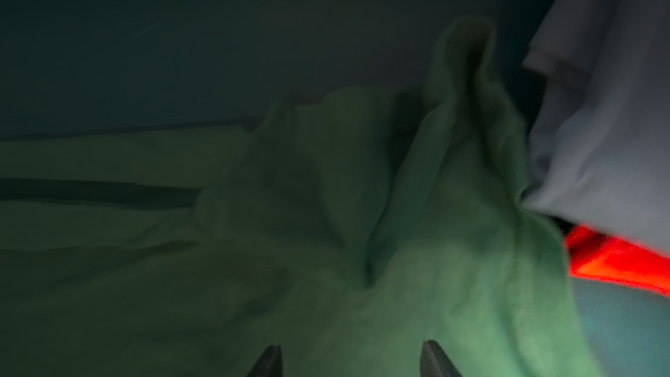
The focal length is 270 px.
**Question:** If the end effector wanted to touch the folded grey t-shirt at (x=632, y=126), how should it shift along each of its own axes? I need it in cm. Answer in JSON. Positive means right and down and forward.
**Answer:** {"right_cm": 11.6, "down_cm": -6.5, "forward_cm": 4.6}

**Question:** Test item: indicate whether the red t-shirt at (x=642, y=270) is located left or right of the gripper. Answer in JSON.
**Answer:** {"estimate": "right"}

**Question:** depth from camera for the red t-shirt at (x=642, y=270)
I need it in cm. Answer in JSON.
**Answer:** {"estimate_cm": 13.9}

